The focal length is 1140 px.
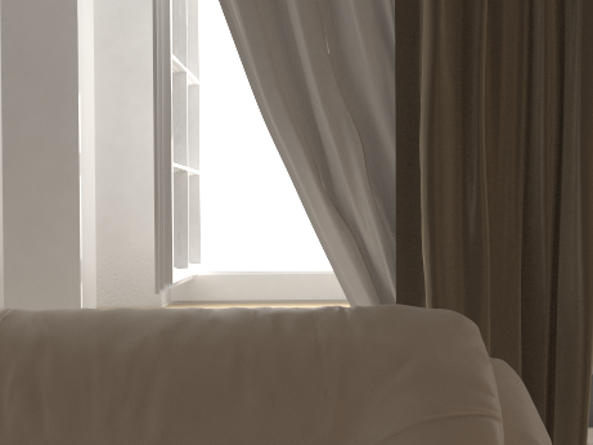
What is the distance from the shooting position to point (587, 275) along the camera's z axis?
2.55m

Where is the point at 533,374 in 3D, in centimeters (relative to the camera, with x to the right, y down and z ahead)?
(56, 36, 265)

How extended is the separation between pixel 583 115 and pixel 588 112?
13mm

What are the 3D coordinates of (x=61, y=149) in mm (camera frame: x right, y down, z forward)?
(-616, -191, 3066)

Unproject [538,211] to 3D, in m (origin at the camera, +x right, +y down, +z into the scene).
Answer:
(0.56, -0.03, 2.62)

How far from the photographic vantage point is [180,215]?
318 cm

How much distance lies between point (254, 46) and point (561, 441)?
116 centimetres

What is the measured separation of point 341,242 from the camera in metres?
2.68

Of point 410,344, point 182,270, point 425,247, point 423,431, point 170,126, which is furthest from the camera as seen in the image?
point 182,270

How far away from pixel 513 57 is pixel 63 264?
1298 mm

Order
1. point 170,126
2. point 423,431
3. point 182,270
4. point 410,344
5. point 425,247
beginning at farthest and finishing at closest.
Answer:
point 182,270 > point 170,126 > point 425,247 > point 410,344 > point 423,431

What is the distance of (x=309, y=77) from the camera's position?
2670 mm

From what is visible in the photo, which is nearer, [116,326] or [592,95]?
[116,326]

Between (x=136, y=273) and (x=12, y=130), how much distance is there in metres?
0.60

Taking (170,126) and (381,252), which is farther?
(170,126)

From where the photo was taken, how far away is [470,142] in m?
2.59

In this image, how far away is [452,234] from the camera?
256 centimetres

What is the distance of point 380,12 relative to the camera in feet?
8.80

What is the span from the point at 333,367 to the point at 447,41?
3.08 ft

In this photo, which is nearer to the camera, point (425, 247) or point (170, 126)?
point (425, 247)

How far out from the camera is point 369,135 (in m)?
2.73

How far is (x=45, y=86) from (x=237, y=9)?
66 centimetres

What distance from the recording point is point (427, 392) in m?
1.92
